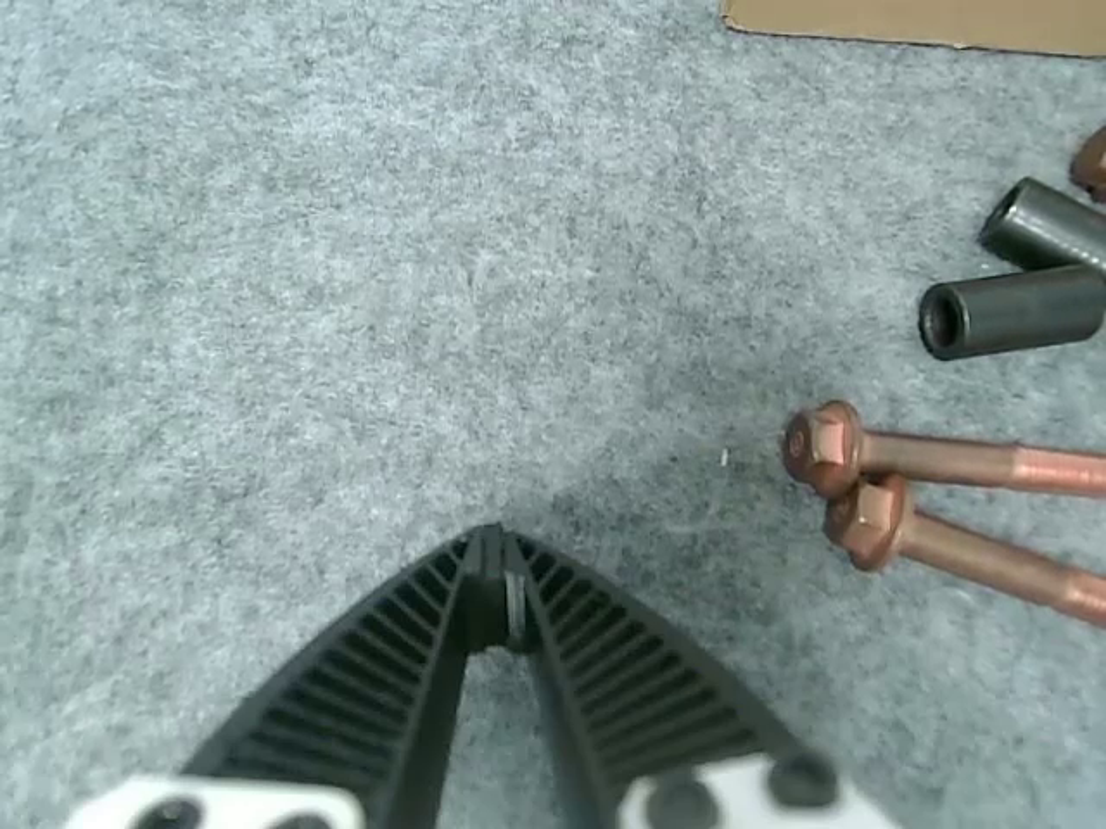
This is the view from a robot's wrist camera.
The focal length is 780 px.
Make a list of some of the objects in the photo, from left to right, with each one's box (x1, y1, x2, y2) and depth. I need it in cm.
1. copper flange bolt: [781, 401, 1106, 499], 15.7 cm
2. copper flange bolt: [824, 475, 1106, 627], 15.1 cm
3. black metal tube: [919, 266, 1106, 361], 17.1 cm
4. black metal tube: [980, 178, 1106, 273], 18.1 cm

